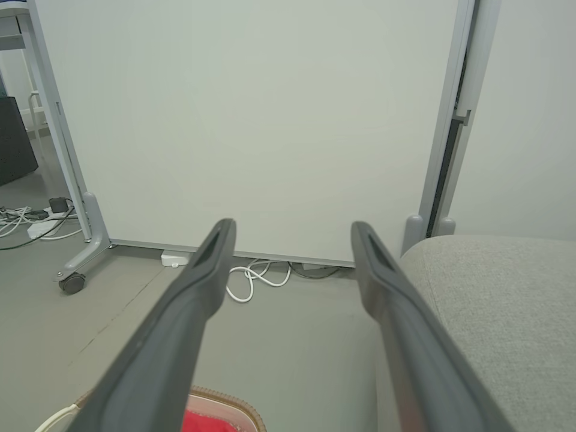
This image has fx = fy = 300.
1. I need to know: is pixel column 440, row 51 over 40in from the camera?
no
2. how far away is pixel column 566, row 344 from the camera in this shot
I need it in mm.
246
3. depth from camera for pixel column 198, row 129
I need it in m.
0.749
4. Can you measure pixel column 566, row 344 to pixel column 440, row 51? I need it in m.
0.559
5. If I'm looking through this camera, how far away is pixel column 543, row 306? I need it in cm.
28.9
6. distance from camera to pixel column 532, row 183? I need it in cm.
64.7
